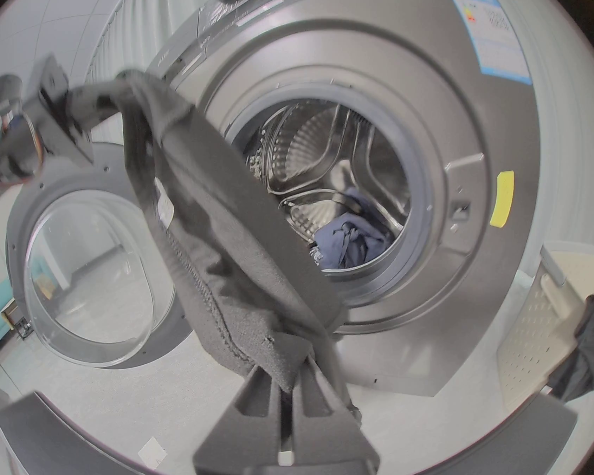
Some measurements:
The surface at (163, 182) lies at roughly 9.3 centimeters from the camera.
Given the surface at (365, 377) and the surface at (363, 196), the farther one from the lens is the surface at (363, 196).
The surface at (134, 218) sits 23.6 centimeters from the camera.
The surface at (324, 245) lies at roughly 42.8 centimeters from the camera.
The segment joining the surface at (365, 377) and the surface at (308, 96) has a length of 53.1 centimeters.
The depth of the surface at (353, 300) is 27.0 centimeters.
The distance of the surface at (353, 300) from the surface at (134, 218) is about 38.3 centimeters.
